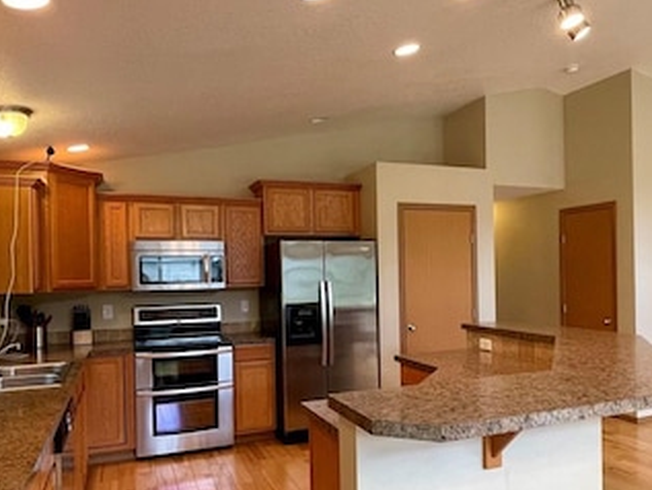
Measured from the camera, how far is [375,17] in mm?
2747

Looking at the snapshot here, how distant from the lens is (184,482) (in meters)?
3.75

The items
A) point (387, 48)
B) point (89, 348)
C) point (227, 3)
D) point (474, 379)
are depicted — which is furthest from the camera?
point (89, 348)

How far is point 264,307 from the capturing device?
17.2 ft

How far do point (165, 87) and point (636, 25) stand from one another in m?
3.15

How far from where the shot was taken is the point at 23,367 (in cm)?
327

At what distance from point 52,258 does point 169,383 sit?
1.25m

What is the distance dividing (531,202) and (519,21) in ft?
10.4

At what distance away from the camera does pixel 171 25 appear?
7.82 feet

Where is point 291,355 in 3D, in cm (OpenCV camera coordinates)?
(-28, 94, 460)

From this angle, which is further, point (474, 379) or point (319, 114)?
point (319, 114)

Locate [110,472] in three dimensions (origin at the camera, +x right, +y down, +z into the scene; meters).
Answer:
(-1.55, 1.66, 3.98)

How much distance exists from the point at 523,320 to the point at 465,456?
5.15 m

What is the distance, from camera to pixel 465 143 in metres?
5.69

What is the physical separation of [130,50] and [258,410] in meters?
3.07

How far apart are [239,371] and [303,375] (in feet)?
1.74

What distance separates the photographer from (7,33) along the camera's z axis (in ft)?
7.25

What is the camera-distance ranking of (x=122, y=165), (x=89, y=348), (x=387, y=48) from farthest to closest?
(x=122, y=165) > (x=89, y=348) > (x=387, y=48)

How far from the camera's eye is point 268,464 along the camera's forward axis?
4.05 meters

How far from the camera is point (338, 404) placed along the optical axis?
4.77 feet

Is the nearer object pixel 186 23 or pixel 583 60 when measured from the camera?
pixel 186 23

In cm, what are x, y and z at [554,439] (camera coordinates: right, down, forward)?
(74, 63, 171)

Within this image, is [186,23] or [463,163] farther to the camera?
[463,163]
